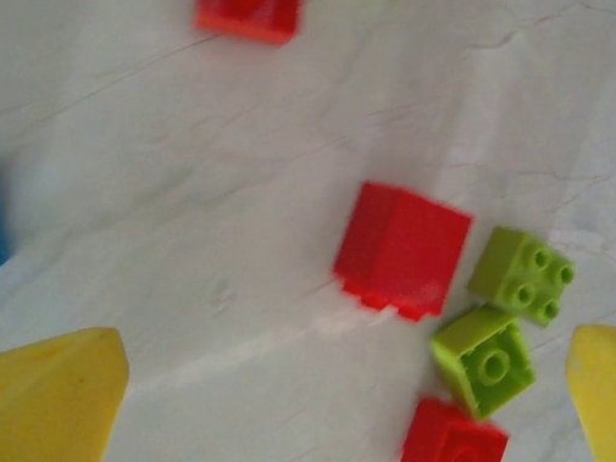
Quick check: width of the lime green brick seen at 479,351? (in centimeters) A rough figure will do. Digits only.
4
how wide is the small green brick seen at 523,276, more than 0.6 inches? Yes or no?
yes
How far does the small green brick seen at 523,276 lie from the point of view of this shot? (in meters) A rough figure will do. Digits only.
0.19
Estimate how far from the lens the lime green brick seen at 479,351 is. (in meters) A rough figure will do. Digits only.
0.19
